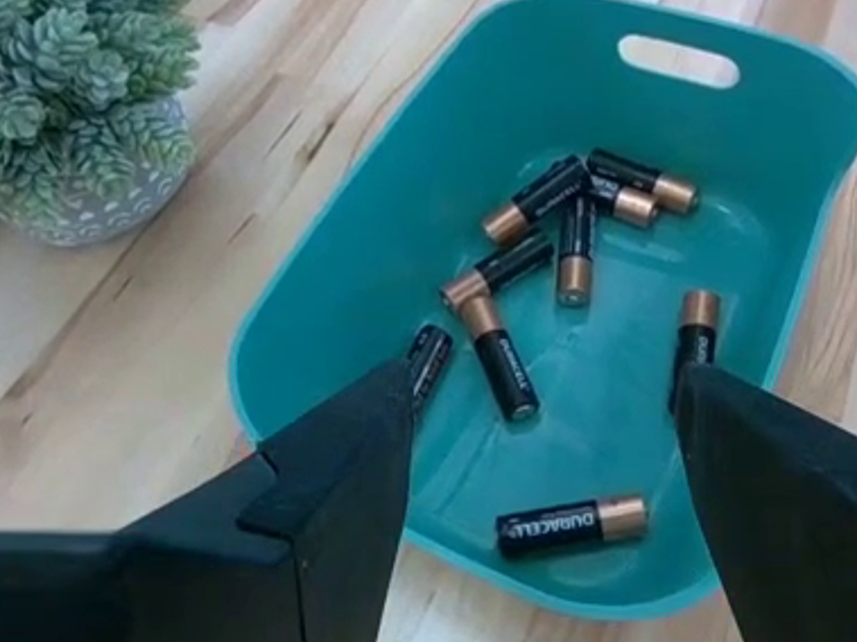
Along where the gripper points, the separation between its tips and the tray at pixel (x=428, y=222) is 17.8 cm.
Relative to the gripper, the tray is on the left.
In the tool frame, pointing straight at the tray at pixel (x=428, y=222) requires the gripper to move down.
